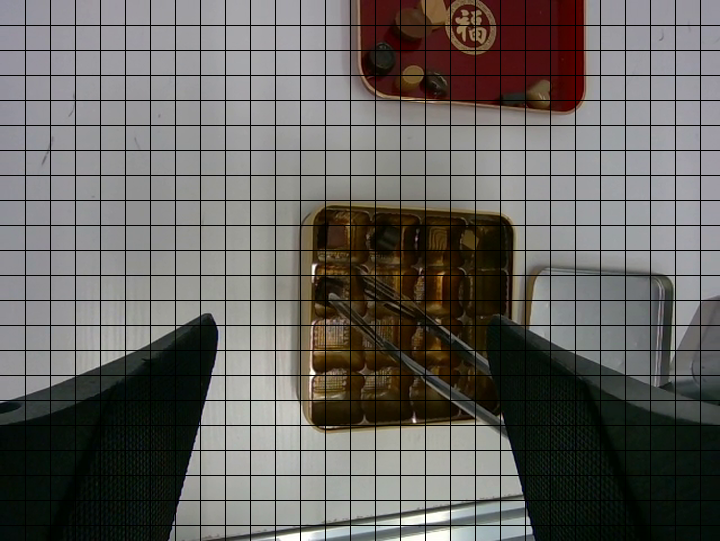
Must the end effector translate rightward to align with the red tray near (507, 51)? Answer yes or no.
yes
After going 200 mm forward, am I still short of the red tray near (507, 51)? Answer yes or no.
yes
